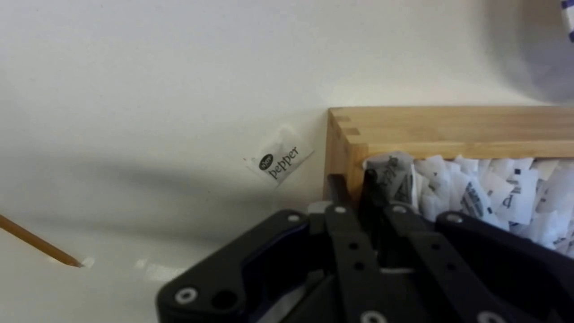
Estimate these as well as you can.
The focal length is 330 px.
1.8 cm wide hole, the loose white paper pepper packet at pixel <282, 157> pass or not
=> Nope.
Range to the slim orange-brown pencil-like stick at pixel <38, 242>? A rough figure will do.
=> 23 cm.
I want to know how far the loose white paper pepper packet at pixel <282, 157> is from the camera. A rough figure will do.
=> 21 cm.
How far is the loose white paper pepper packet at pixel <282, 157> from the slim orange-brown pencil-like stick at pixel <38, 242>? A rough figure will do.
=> 18 cm.
